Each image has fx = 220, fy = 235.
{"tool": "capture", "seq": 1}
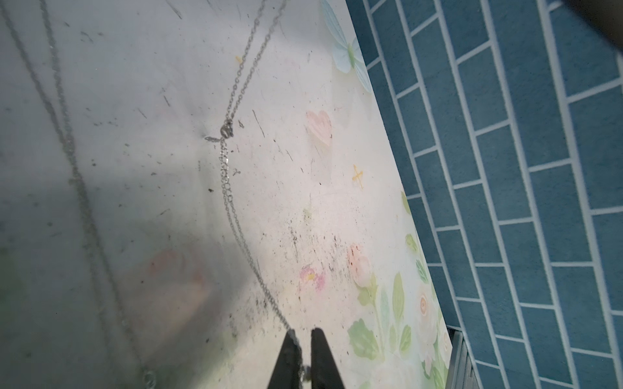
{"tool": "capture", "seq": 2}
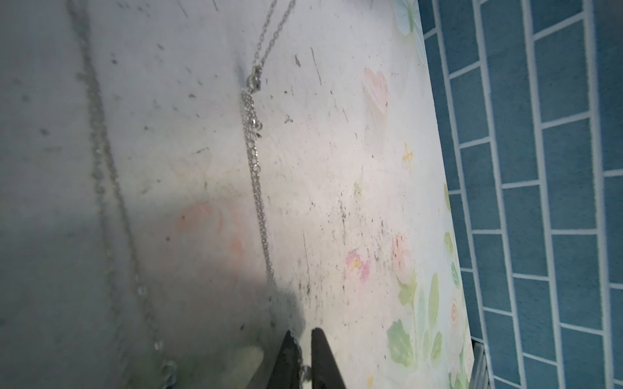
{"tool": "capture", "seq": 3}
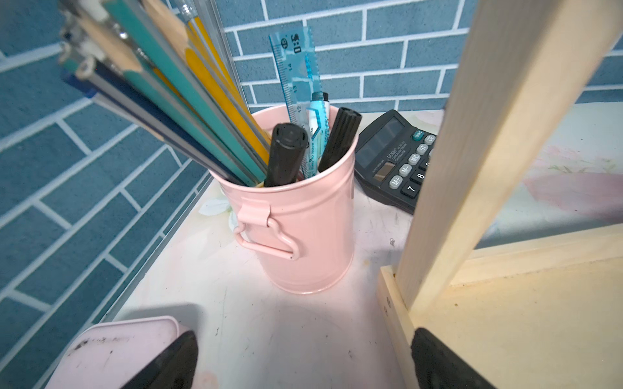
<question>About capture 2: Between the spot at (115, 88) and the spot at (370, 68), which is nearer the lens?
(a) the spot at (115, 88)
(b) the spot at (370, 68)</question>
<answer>a</answer>
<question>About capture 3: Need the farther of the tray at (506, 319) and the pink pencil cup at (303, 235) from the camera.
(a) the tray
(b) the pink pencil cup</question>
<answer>a</answer>
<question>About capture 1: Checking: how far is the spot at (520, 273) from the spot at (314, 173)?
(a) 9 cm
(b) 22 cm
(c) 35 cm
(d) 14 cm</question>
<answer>c</answer>
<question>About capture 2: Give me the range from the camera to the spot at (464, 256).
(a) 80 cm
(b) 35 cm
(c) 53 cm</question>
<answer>b</answer>
